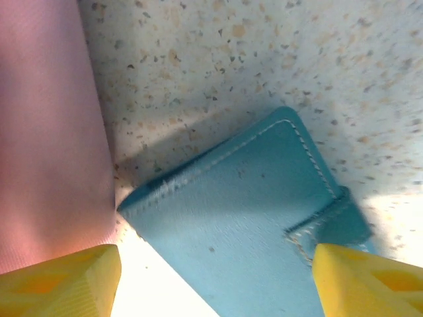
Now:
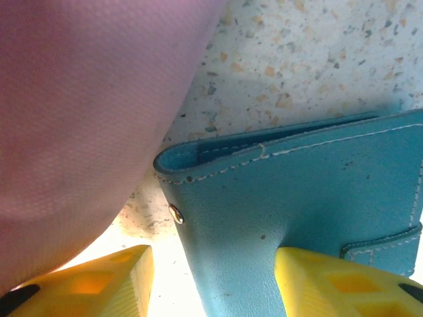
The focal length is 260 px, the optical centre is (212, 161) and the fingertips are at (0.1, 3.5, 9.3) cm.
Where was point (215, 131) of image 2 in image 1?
[161, 170]
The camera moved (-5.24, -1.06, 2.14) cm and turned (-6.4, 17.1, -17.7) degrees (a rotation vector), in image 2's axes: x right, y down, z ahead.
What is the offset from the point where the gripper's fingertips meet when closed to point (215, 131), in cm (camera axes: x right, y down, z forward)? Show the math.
Same point in image 1: (161, 170)
Lens distortion: small
Without the rotation = (161, 170) rotated by (6.4, -17.1, 17.7) degrees = (78, 110)
Disparity in x = 78 - 215 = -137 px
Pixels from centre = 78 - 212 = -134 px
Depth = (focal length * move right - pixels from centre * move ahead) / disparity = (260 * (-5.24) - (-134) * 2.14) / (-137) = (-1362.4 - (-286.76)) / (-137) = -1075.64 / (-137) = 7.9 cm
Right of the camera = (x - centre x) * depth / focal length = (215 - 212) * 7.9 / 260 = 0.1 cm
Down from the camera = (y - centre y) * depth / focal length = (131 - 161) * 7.9 / 260 = -0.9 cm
Offset = (right, down, depth) - fingertips = (0.1, -0.9, 7.9) - (0.1, 3.5, 9.3) = (0.0, -4.4, -1.4) cm
Would the fingertips close on that exact spot? no
